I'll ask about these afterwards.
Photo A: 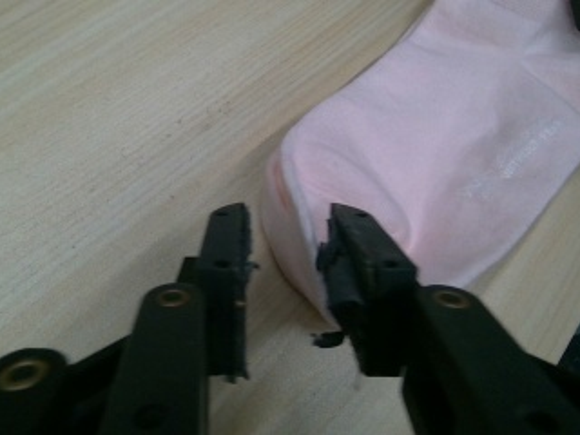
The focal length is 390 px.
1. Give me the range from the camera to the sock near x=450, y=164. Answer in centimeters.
14.4 centimetres.
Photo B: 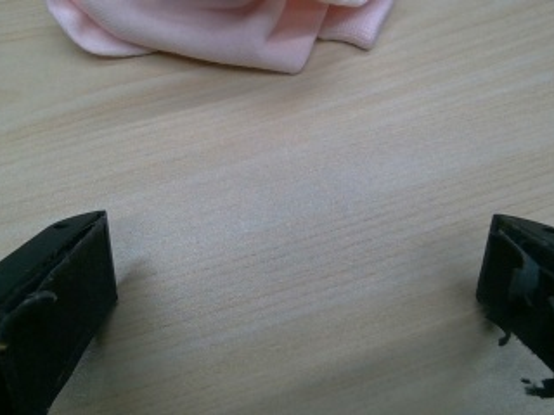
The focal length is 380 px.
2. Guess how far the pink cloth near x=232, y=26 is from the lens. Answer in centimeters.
12.4 centimetres.
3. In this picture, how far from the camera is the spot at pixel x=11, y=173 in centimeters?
11.3 centimetres.
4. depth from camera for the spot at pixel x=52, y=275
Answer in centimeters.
6.5 centimetres.
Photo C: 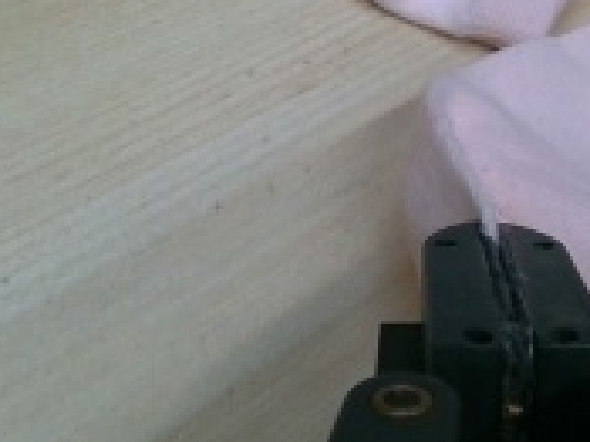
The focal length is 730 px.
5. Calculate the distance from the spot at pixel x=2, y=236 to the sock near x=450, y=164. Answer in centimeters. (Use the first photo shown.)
14.9 centimetres.
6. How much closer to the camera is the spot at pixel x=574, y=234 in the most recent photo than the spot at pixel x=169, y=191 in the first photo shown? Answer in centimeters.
2.3 centimetres.
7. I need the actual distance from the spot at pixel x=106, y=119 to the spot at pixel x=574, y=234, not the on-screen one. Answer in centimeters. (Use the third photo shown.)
8.2 centimetres.
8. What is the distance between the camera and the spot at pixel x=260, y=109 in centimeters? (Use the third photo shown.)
13.9 centimetres.
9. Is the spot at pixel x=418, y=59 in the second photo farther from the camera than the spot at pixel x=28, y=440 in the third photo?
Yes.
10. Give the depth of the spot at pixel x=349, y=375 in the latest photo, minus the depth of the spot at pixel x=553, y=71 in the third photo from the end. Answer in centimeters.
-5.5 centimetres.
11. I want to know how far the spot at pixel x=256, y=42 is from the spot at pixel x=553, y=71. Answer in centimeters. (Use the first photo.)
12.5 centimetres.
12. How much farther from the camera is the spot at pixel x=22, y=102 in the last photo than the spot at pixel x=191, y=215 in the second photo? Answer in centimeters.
2.6 centimetres.
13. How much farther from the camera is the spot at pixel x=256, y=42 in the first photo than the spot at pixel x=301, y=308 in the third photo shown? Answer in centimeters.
3.5 centimetres.
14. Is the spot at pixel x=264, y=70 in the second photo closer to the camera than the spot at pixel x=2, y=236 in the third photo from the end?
No.
